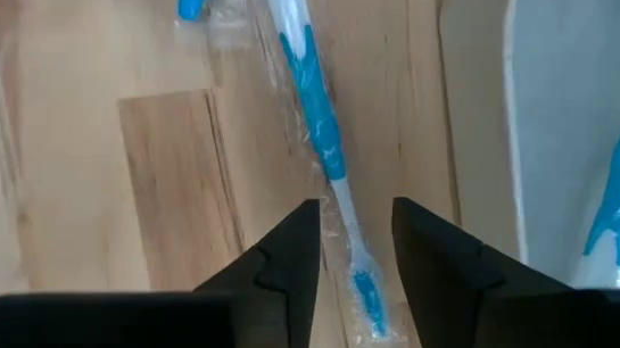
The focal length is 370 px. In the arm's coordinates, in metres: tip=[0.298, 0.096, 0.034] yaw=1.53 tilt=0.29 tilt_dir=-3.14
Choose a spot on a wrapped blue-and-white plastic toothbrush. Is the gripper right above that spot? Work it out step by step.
Wrapped blue-and-white plastic toothbrush: pixel (319, 124)
Spot straight below the gripper: (354, 186)
Error right in the image ≈ -0.014 m
Error up in the image ≈ 0.024 m
Image right, in the arm's axes = (cos(yaw), sin(yaw)) = (cos(1.53), sin(1.53)) = (0.041, 0.999)
Image up, in the arm's axes = (-sin(yaw), cos(yaw)) = (-0.999, 0.041)
Move = error right × image right + error up × image up = -0.014 × (0.041, 0.999) + 0.024 × (-0.999, 0.041) = (-0.025, -0.013) m
Goal = tip + move = (0.298, 0.096) + (-0.025, -0.013) = (0.273, 0.083) m
Length of the move = √((-0.025)² + (-0.013)²) = 0.028 m
Lined up (within 0.02 m)? 0.028 ≥ 0.02, so no
